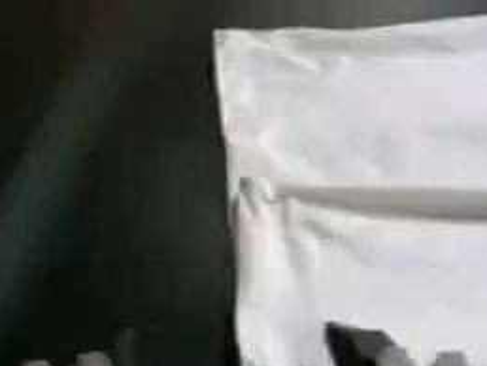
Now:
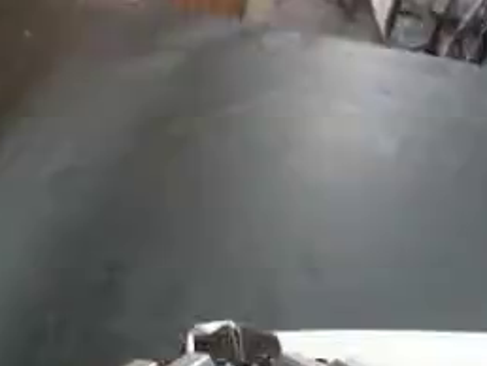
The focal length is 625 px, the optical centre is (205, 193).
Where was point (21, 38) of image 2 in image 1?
[69, 12]
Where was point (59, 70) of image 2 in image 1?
[99, 26]
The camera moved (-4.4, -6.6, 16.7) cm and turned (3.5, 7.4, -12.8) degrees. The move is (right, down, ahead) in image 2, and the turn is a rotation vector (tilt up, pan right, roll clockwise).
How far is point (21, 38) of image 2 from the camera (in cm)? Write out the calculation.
In image 1: (69, 12)
Lens distortion: small
Corrected for the turn = (69, 12) rotated by (-3.5, -7.4, 12.8) degrees = (26, 12)
Parallax in y = 12 − 38 = -26 px
Pixels from centre = 12 − 193 = -181 px
Depth = (focal length × move down − pixels from centre × move ahead) ÷ parallax = (625 × (-6.6) − (-181) × 16.7) ÷ (-26) = (-4125 − (-3022.7)) ÷ (-26) = -1102.3 ÷ (-26) = 42.4 cm
